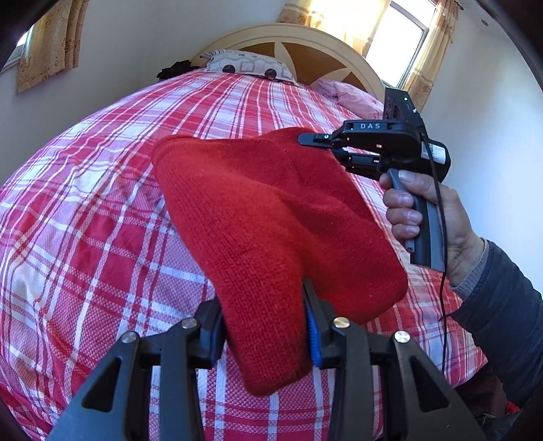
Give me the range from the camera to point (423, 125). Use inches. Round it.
Roughly 6 inches.

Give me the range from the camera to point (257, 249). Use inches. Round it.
Roughly 4 inches.

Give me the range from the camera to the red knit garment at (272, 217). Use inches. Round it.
Roughly 5 inches.

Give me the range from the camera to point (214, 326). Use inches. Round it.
Roughly 3 inches.

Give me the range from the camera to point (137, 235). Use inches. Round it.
Roughly 7 inches.

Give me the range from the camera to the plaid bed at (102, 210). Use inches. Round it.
Roughly 7 inches.

